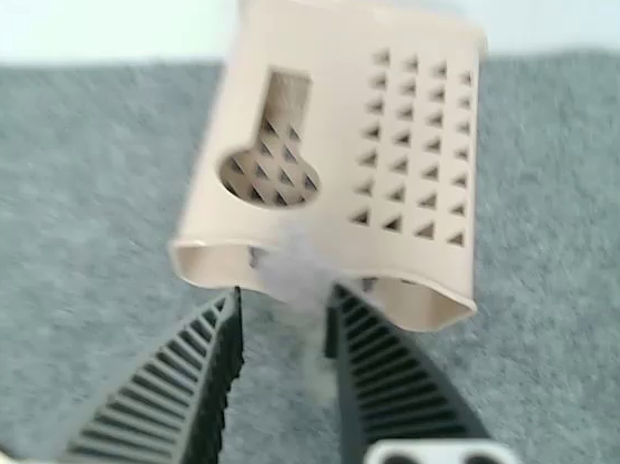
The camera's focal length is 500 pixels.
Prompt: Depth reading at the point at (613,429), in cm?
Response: 27.1

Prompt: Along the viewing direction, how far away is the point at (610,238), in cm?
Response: 29.3

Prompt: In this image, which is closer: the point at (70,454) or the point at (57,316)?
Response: point at (70,454)

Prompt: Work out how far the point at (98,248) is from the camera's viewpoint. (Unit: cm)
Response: 27.5

